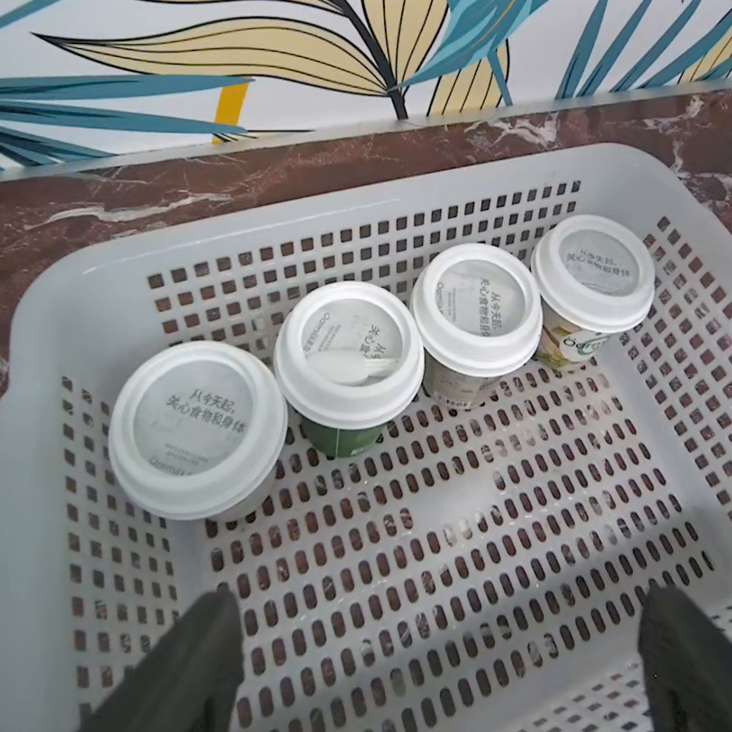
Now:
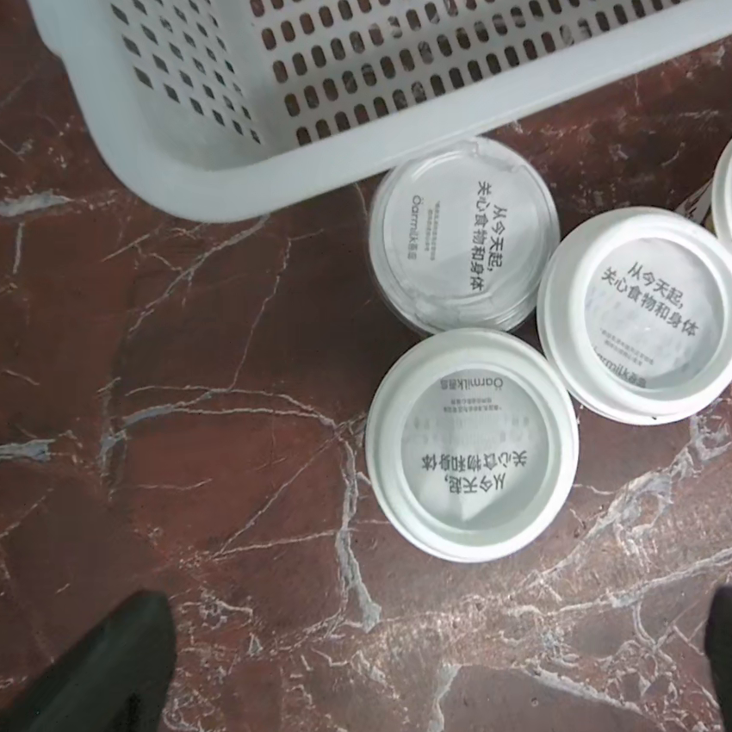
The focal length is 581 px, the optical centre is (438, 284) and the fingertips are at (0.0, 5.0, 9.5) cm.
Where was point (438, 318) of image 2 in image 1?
out of view
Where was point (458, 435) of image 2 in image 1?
out of view
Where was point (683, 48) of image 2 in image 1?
out of view
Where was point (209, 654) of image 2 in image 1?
out of view
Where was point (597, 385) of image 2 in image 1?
out of view
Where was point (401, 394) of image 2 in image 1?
out of view
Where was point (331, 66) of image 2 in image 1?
[300, 703]
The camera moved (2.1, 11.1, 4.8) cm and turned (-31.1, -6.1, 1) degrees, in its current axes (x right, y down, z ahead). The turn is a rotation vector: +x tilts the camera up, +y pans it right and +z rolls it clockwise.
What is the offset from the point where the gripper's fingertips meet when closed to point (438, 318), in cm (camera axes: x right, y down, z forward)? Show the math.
Same point in image 1: out of view, so can't triangulate
Depth ≈ 21.0 cm
Right of the camera = (x − centre x) × depth / focal length = (438 − 438) × 21.0 / 581 = 0.0 cm
Down from the camera = (y − centre y) × depth / focal length = (318 − 284) × 21.0 / 581 = 1.2 cm
Offset = (right, down, depth) − fingertips = (0.0, 1.2, 21.0) − (0.0, 5.0, 9.5) = (0.0, -3.8, 11.5) cm
Between the fingers? no
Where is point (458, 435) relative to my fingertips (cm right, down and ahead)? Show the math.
Same point in image 1: out of view, so can't triangulate
Depth ≈ 19.6 cm
Right of the camera ≈ 0.7 cm
Down from the camera ≈ 4.8 cm
Offset = (right, down, depth) − fingertips = (0.7, 4.8, 19.6) − (0.0, 5.0, 9.5) = (0.7, -0.2, 10.1) cm
Between the fingers? no
